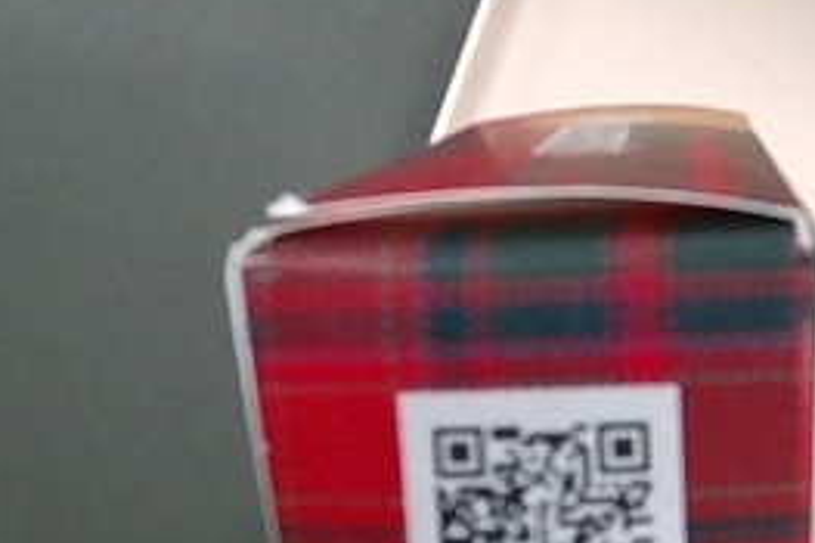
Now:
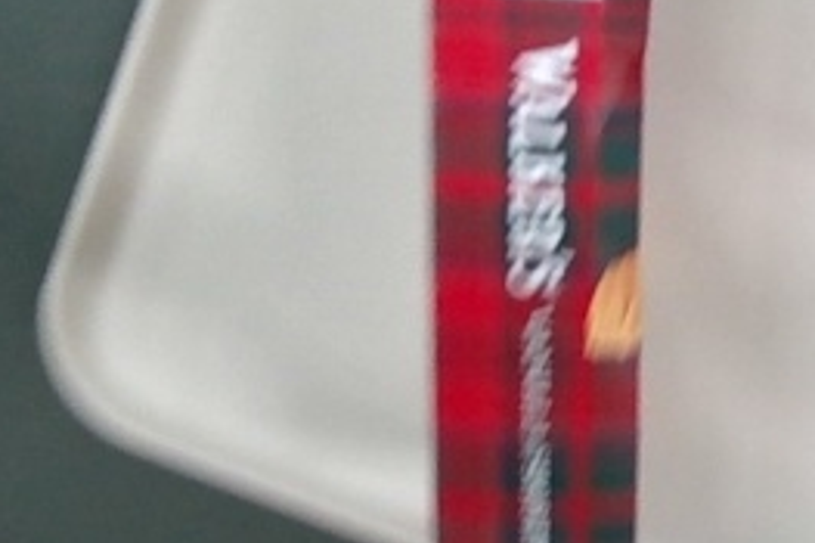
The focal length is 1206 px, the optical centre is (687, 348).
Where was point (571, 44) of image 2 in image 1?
moved
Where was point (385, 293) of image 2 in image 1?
hidden
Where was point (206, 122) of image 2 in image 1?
hidden
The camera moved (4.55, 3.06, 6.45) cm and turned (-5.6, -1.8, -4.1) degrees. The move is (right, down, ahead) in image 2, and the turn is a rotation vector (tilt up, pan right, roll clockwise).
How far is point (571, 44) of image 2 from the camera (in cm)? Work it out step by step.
Same point in image 1: it moved, so can't triangulate
Depth by eye ~ 20.7 cm
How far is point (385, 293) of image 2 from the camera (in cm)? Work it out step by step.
Same point in image 1: hidden, so can't triangulate
Depth by eye ~ 31.6 cm
